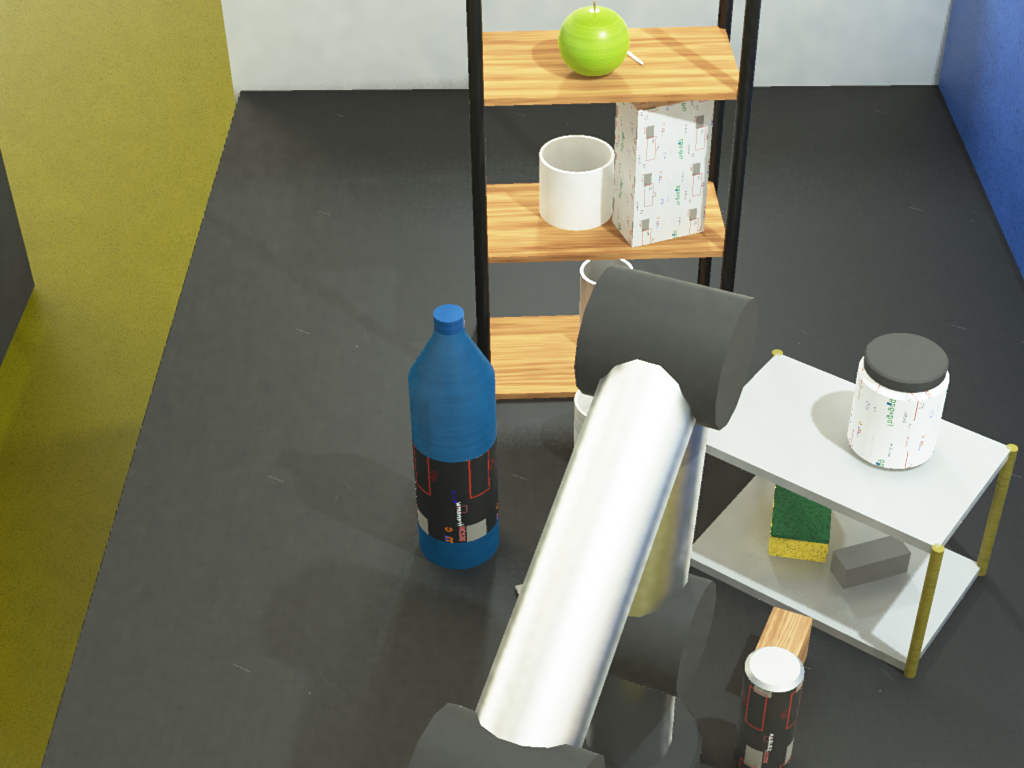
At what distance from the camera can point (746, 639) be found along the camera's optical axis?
1.583 metres

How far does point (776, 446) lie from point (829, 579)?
18.2 cm

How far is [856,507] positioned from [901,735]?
225 millimetres

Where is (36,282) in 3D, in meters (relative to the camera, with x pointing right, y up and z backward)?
(-1.003, 0.214, -3.250)

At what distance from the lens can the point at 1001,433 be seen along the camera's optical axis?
5.999 ft

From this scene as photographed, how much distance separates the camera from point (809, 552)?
1.643m

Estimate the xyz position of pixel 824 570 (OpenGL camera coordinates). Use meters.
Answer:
(0.333, -0.199, -1.642)

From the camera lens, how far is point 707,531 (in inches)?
66.52

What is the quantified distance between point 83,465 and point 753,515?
1.510 m

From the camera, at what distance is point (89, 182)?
11.681ft

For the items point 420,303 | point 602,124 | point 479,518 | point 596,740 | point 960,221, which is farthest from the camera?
point 602,124

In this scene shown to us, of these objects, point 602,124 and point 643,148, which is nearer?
point 643,148

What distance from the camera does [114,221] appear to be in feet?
11.254

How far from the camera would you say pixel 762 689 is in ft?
4.485

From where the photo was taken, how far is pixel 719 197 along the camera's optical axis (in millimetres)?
2242

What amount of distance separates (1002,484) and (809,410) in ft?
0.679

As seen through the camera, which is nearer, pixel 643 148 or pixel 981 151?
pixel 643 148

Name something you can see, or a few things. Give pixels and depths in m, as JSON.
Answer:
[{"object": "sponge", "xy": [799, 527], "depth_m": 1.644}, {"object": "bottle", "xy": [454, 445], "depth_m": 1.553}]
